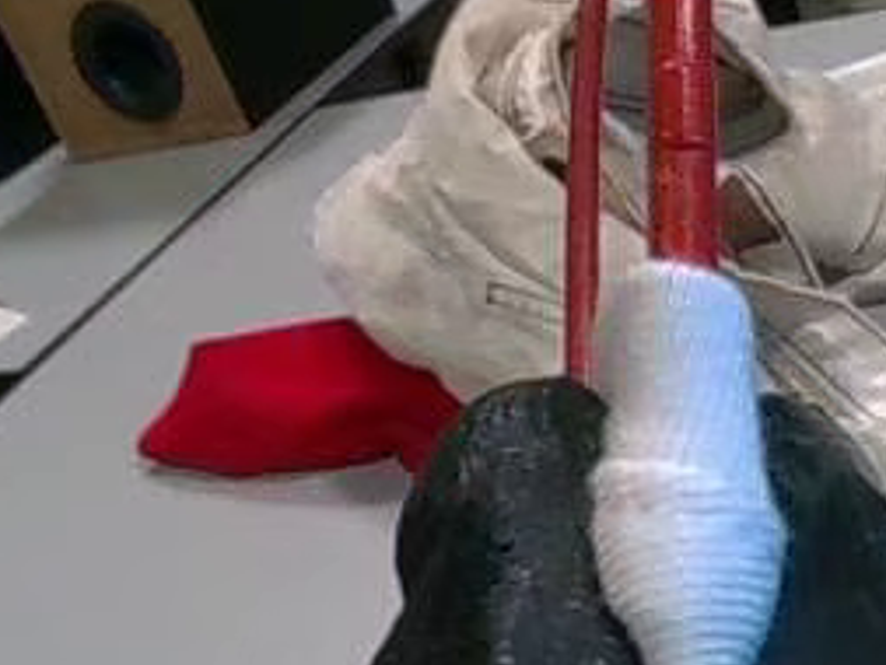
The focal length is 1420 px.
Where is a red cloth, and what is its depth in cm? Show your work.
Location: (285, 400)
Edge pixels: (297, 328), (300, 471)
Apparent span = sqrt((300 - 297)^2 + (471 - 328)^2) = 143 px
Physical span ≈ 7.4 cm
Distance = focal length * physical span / apparent span = 1420 * 7.4 / 143 = 73.5 cm
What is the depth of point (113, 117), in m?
1.24
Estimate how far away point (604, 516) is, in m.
0.07
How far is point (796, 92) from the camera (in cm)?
68.2
